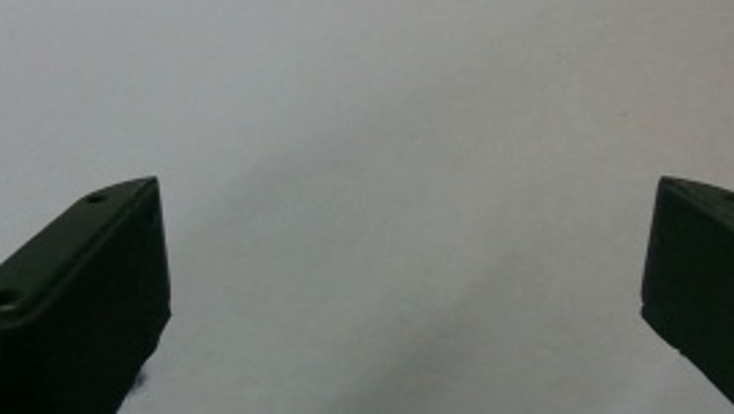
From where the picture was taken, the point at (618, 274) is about 0.16 m away.
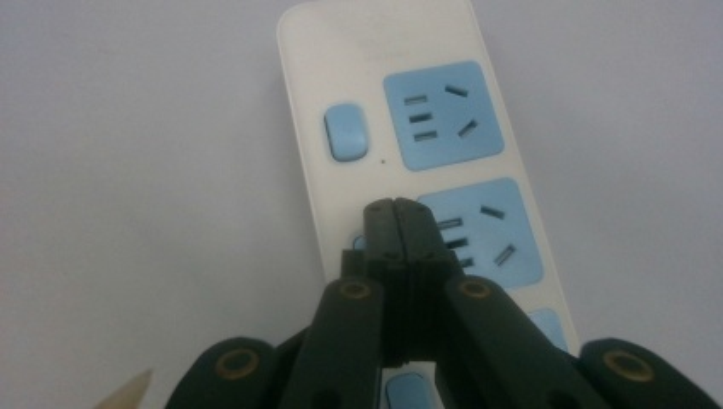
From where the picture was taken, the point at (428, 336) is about 0.08 m away.
